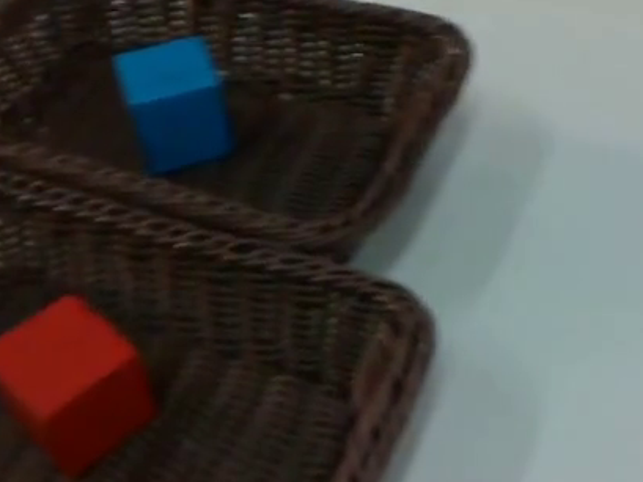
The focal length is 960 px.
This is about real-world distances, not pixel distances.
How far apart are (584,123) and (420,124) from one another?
14.7cm

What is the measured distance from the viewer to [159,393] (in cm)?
46.3

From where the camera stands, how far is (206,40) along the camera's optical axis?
0.625 metres

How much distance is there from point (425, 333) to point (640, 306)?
0.151 m

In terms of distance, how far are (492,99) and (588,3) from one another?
0.131m

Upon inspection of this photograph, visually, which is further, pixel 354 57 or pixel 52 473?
pixel 354 57

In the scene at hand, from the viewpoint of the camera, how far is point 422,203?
55.9 centimetres

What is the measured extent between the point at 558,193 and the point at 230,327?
0.215 meters

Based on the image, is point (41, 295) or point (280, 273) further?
point (41, 295)

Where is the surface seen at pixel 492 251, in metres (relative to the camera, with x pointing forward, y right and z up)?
(0.528, 0.095, -0.006)

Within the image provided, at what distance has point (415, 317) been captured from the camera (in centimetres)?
41.0

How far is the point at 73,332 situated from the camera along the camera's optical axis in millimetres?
424

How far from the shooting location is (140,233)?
47.0 cm

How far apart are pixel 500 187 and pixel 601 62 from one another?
5.64 inches

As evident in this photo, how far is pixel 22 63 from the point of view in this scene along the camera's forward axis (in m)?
0.609

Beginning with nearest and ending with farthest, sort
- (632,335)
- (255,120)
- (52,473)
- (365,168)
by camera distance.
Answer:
1. (52,473)
2. (632,335)
3. (365,168)
4. (255,120)

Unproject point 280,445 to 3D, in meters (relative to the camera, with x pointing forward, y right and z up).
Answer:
(0.434, -0.019, -0.093)

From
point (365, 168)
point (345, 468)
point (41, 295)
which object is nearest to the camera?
point (345, 468)

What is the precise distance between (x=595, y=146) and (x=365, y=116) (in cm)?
14.1

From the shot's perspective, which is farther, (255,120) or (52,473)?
(255,120)

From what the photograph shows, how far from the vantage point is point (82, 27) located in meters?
0.645

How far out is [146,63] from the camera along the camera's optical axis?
0.548m

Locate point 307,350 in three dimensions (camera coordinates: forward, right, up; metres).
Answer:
(0.453, -0.007, -0.052)
